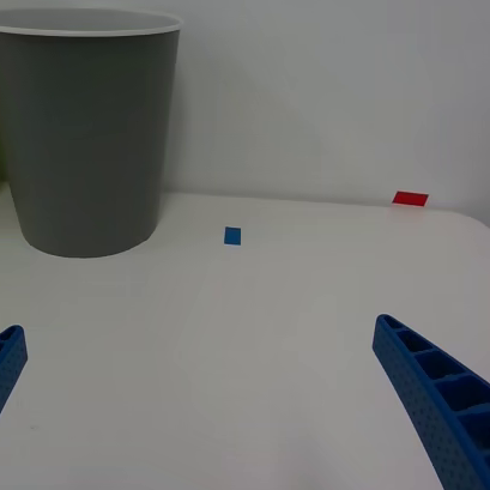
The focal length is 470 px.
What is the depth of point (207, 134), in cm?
61.1
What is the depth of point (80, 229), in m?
0.475
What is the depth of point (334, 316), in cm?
43.1
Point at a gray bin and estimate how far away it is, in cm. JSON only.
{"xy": [90, 137], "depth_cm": 42.4}
